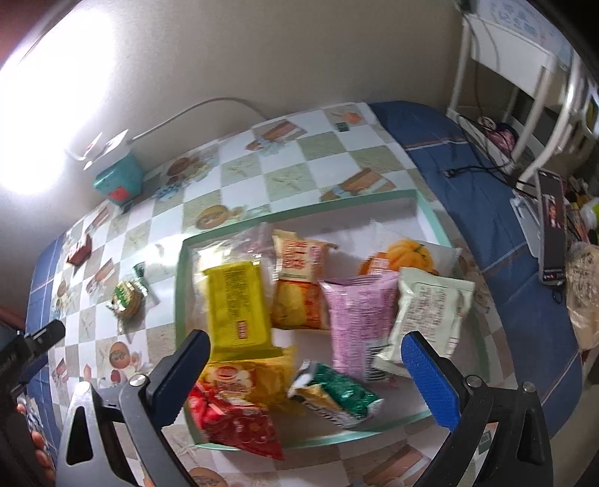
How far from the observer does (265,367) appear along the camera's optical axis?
166 millimetres

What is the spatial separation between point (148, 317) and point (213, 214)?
164mm

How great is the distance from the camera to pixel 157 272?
0.266 metres

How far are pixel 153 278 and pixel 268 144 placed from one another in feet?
0.889

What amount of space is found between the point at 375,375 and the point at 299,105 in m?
0.442

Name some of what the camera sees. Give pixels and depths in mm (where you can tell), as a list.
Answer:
- white rack (524, 75)
- green-rimmed white tray (350, 232): 253 mm

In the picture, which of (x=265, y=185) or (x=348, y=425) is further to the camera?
(x=265, y=185)

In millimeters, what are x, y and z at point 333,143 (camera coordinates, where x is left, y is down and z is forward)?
(-46, -188, 322)

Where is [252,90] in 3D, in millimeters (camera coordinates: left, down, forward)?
(90, -303, 313)

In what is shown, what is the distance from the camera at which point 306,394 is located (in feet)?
0.485

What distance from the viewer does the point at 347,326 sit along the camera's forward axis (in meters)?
0.163

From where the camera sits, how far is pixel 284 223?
0.249 metres

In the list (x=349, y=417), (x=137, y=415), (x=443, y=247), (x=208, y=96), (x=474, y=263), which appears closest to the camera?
(x=137, y=415)

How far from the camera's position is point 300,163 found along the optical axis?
311 millimetres

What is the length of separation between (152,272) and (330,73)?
444 millimetres

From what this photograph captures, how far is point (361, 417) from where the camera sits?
13.5 cm

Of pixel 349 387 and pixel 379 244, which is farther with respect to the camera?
pixel 379 244

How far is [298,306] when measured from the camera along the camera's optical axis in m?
0.187
